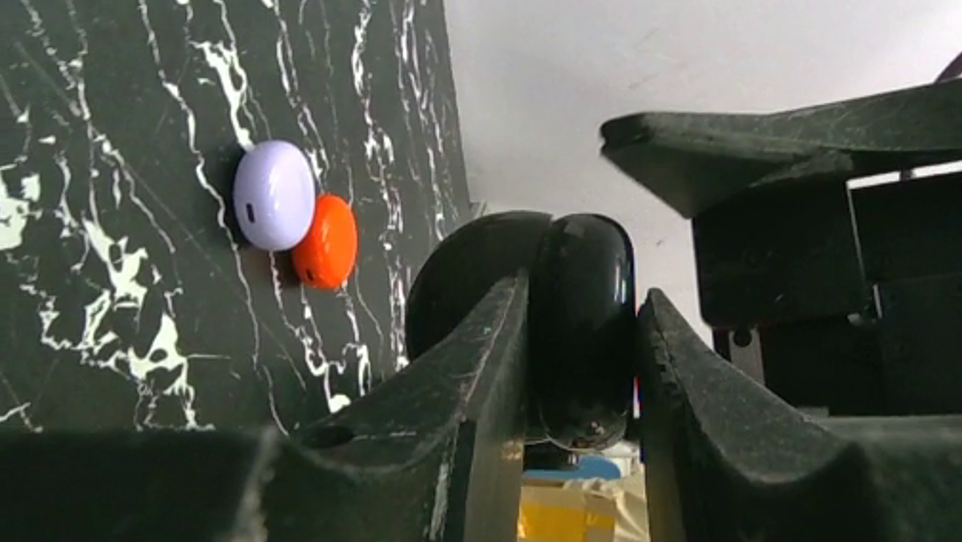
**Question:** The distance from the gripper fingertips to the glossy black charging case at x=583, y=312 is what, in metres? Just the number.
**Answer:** 0.014

